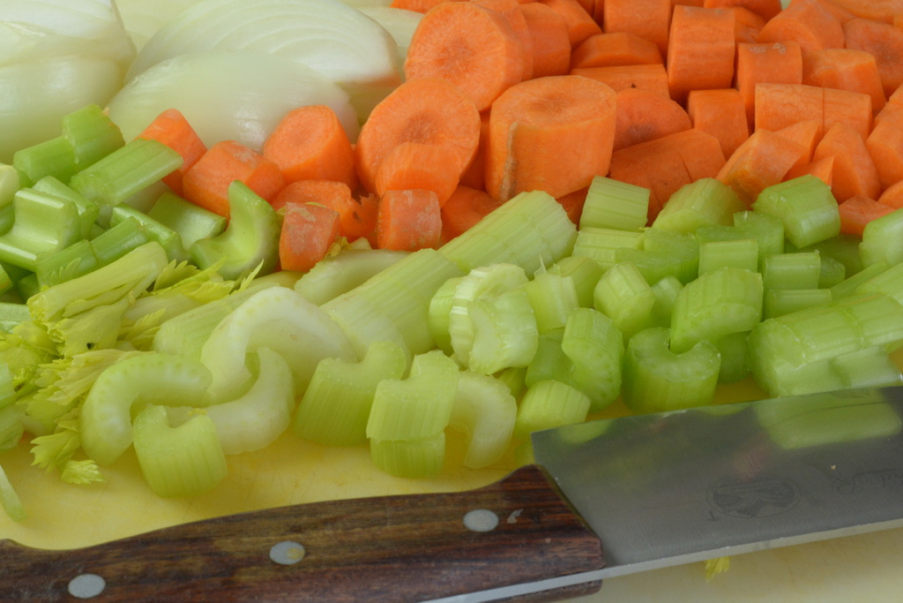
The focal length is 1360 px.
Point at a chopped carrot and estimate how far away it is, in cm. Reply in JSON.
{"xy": [549, 136], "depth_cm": 33.0}
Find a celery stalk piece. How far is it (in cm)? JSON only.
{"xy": [274, 334], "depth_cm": 27.4}
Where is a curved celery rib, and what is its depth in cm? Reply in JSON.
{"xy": [130, 390], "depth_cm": 26.2}
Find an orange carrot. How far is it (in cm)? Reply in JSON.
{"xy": [418, 124], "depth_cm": 33.7}
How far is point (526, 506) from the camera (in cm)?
24.4
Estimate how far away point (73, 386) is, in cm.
26.7
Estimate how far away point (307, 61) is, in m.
0.366
